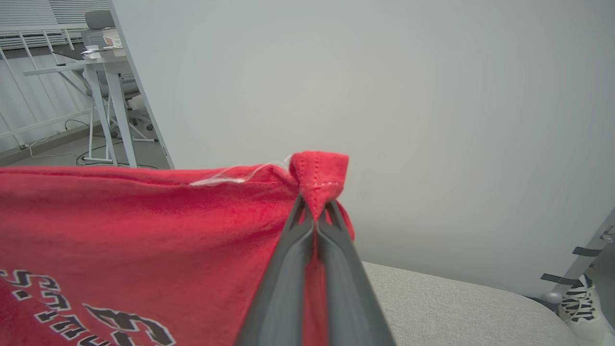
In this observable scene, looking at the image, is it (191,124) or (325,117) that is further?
(191,124)

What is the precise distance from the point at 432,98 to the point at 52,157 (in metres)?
3.044

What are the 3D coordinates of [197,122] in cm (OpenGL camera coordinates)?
(-33.7, 15.2, -72.6)

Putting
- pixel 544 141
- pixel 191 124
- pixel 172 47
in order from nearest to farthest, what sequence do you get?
pixel 544 141 < pixel 172 47 < pixel 191 124

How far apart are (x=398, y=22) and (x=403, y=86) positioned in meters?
0.109

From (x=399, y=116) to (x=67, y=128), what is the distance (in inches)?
133.21

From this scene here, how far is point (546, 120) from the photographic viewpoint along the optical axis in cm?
37.9

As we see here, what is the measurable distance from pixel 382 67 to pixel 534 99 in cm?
25.6

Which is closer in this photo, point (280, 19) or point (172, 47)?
point (280, 19)

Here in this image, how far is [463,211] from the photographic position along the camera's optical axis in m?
0.514

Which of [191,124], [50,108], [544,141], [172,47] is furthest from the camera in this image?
[50,108]

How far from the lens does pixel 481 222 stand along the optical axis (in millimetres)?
510

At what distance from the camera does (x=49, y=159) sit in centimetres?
198.7

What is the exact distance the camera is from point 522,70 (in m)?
0.362

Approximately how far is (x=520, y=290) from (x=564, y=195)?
11.10 inches

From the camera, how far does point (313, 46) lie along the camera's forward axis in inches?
18.86

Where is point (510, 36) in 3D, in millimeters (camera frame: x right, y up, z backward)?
(318, 210, -349)

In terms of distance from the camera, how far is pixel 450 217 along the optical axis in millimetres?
535

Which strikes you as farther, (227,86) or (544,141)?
(227,86)

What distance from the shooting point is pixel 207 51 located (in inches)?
23.01

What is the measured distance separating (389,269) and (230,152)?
21.35 inches

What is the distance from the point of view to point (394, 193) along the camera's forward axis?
1.854 feet

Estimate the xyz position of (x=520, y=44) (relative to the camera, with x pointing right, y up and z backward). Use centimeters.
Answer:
(33.3, 19.7, -34.9)
